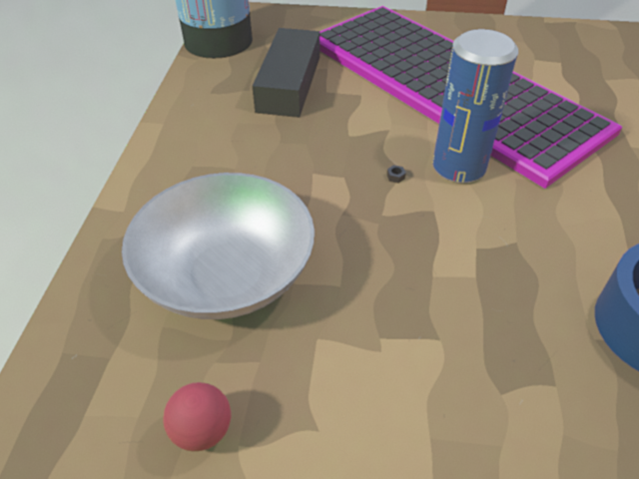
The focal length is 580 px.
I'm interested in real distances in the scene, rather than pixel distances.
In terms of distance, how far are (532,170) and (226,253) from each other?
0.299m

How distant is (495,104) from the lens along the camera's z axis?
0.488 m

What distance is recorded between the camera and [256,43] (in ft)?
2.426

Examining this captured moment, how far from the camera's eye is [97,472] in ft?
1.216

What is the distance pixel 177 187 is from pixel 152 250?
0.058 m

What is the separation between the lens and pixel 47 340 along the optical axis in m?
0.438

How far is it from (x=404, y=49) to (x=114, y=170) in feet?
1.203

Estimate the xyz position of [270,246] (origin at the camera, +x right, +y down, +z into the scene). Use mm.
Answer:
(-42, 6, 493)

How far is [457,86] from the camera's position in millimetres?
484

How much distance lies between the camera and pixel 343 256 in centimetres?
49.3

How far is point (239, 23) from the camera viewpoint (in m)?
0.697

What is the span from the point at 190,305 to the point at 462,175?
278mm

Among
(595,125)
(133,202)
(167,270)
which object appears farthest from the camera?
(595,125)

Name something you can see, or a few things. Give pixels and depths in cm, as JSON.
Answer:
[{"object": "ball", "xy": [197, 416], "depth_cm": 35.3}, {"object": "block", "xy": [287, 73], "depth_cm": 62.7}, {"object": "nut", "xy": [395, 177], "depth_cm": 55.1}, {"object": "can", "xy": [473, 104], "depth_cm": 48.5}]

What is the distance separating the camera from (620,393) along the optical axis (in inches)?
15.90

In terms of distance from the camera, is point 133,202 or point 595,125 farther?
point 595,125

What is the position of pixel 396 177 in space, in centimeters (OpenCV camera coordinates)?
(7.4, -6.0, 55.0)

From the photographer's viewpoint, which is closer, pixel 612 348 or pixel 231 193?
pixel 612 348
